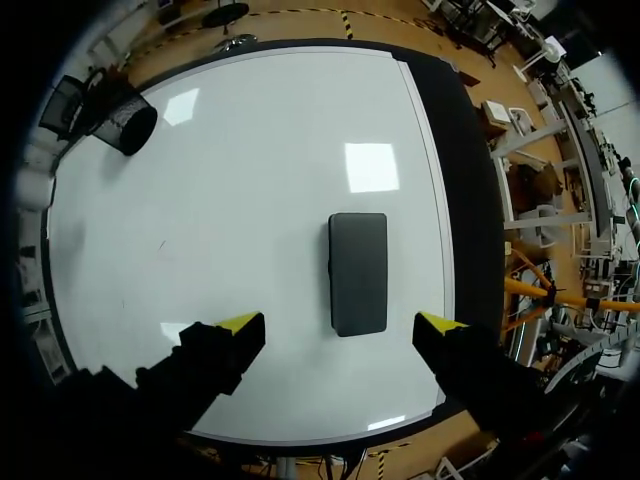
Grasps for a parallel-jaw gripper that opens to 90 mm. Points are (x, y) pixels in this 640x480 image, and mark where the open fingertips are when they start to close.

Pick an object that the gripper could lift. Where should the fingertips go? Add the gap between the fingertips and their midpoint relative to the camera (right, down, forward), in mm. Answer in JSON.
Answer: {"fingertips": [[313, 271], [390, 271]], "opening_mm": 78, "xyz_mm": [19, 31, 204]}

